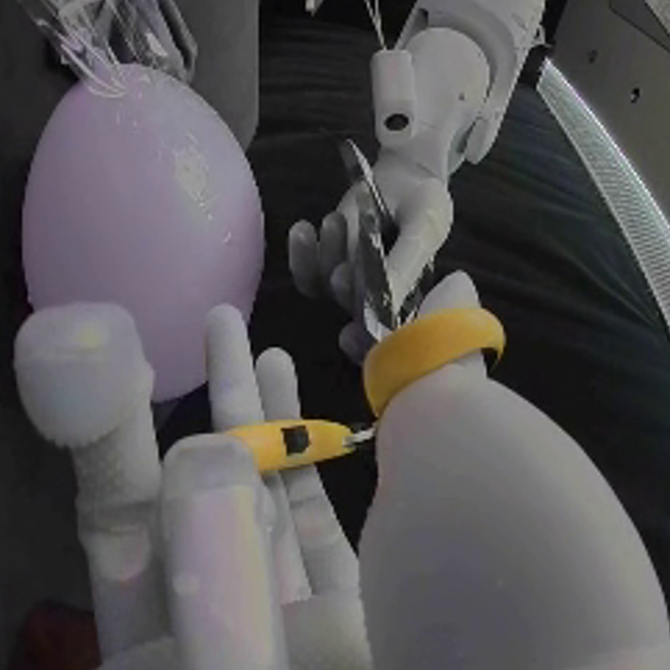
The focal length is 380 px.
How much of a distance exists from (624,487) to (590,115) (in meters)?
1.859

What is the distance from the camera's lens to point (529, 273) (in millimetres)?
1205

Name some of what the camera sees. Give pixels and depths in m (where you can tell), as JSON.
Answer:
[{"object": "balloon", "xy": [143, 221], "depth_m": 0.176}, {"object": "yellow handles", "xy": [421, 348]}, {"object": "packet", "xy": [373, 234]}]

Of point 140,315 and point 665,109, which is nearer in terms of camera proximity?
point 140,315

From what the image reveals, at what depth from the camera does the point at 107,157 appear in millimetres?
164

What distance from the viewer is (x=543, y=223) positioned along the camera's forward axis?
1396 millimetres

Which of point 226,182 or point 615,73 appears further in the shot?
point 615,73

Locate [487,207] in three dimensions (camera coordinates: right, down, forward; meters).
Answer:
(0.580, -0.415, 1.365)

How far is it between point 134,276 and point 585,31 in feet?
9.356

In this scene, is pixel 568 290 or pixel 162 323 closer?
pixel 162 323

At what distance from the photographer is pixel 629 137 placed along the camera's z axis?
1499 millimetres

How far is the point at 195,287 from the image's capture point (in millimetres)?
204

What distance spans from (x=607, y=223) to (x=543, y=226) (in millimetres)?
525

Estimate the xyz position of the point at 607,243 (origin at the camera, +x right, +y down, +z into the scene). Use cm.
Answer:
(124.6, -39.4, 145.1)

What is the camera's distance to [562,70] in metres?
2.087

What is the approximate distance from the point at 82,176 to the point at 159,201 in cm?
4.2

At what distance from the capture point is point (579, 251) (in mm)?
1358

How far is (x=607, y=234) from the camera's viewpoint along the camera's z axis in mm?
1488
